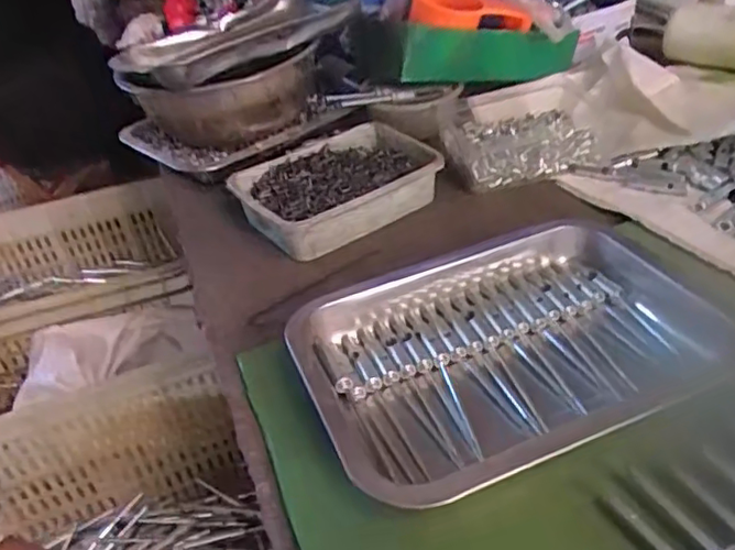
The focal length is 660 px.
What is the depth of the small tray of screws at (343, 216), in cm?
63.4
